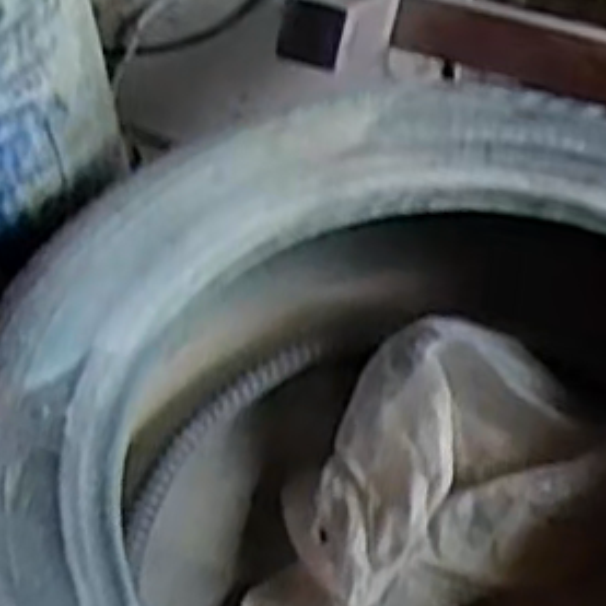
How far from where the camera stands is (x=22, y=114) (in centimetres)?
76.6

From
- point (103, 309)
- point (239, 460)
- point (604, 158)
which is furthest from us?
point (239, 460)

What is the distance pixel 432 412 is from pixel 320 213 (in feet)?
0.476

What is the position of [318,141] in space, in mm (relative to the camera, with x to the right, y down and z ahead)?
(9, -100, 776)

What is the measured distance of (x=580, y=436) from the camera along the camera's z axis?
82.0 cm

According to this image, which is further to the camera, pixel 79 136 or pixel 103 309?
pixel 79 136

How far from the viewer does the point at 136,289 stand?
714 millimetres

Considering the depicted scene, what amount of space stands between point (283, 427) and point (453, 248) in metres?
0.314

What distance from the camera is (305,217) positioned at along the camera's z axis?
0.773 m

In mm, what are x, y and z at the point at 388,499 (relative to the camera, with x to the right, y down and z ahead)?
(53, 123, 795)

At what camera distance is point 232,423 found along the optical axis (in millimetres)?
867

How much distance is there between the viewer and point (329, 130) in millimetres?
782

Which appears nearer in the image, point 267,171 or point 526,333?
point 267,171

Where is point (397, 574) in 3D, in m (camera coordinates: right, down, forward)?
(0.057, 0.165, 0.773)

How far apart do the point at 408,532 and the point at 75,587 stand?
0.247 meters

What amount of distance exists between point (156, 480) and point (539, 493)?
0.803ft

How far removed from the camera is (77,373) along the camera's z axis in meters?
0.682

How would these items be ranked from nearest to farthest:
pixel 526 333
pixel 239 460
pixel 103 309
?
pixel 103 309, pixel 239 460, pixel 526 333

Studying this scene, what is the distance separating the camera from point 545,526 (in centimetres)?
79.8

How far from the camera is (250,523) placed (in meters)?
0.848

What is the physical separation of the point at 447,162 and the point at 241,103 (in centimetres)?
36.0

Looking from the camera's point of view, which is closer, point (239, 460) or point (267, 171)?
point (267, 171)

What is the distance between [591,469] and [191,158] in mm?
317
